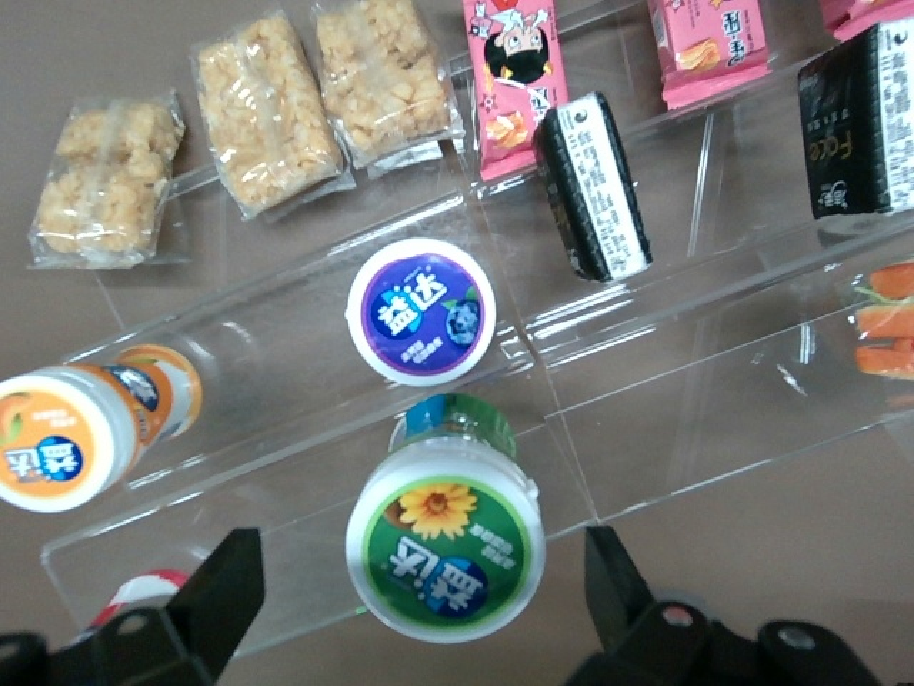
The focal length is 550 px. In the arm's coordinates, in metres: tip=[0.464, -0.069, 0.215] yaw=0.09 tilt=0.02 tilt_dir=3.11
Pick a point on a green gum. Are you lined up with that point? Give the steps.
Green gum: at (443, 536)
Spot straight below the gripper: (428, 532)
Gap right in the picture ≈ 0.004 m
Gap up in the picture ≈ 0.003 m
Picture right, in the arm's axes = (cos(yaw), sin(yaw)) = (cos(0.09), sin(0.09)) = (0.996, 0.090)
Picture up, in the arm's axes = (-sin(yaw), cos(yaw)) = (-0.090, 0.996)
Move = gap right × picture right + gap up × picture up = 0.004 × (0.996, 0.090) + 0.003 × (-0.090, 0.996) = (0.004, 0.003) m
Target = tip + move = (0.464, -0.069) + (0.004, 0.003) = (0.468, -0.066) m
Length of the move = √(0.004² + 0.003²) = 0.005 m
Lined up (within 0.02 m)? 0.005 < 0.02, so yes
